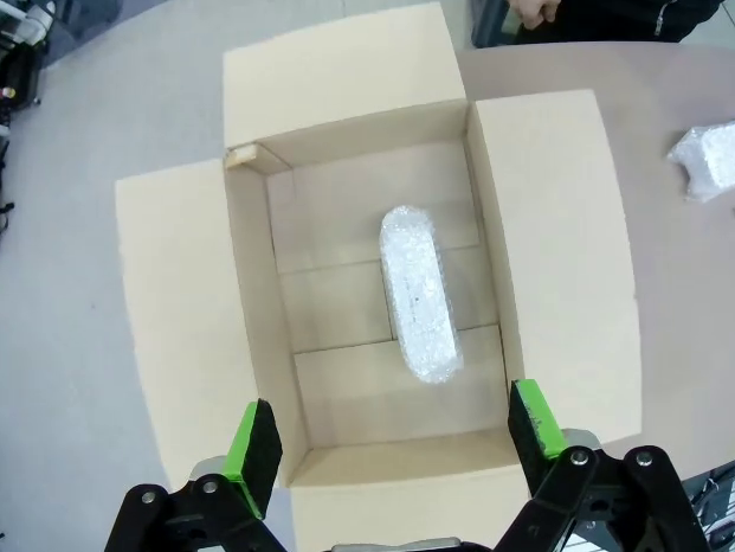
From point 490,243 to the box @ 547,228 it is 3.5 inches.
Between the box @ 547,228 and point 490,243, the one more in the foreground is the box @ 547,228.
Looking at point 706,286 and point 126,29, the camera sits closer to point 706,286.
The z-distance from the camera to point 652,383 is 17.3 inches.
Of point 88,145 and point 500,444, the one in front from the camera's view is point 500,444.
